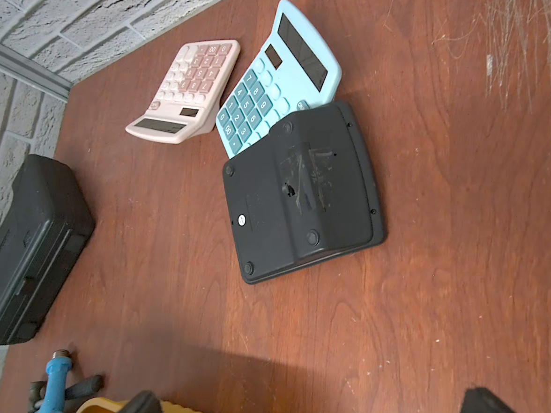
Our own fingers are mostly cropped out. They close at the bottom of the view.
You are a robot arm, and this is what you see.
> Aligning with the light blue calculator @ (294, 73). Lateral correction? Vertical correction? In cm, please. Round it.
2 cm left, then 8 cm up.
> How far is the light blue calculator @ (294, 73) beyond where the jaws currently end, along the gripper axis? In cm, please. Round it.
27 cm.
